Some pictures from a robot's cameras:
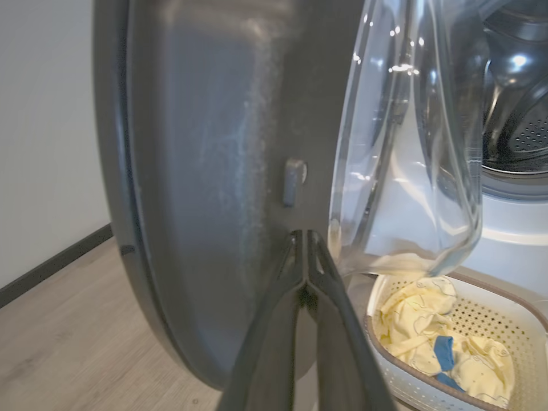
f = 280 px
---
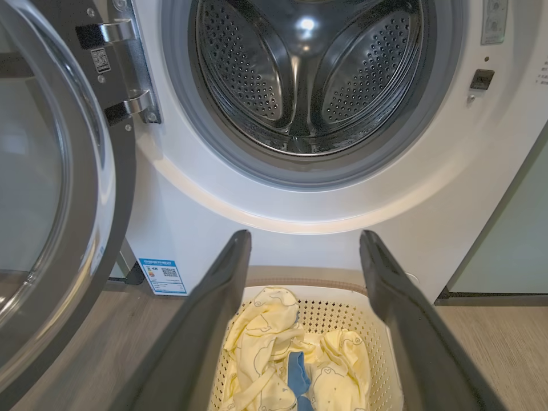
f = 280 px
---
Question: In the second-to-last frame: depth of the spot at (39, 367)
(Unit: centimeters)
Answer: 60.8 cm

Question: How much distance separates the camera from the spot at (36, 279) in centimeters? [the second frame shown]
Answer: 26.0 cm

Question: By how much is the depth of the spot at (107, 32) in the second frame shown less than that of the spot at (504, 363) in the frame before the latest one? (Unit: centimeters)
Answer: 17.1 cm

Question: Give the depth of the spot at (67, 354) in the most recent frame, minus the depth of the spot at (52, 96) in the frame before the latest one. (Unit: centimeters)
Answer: -11.9 cm

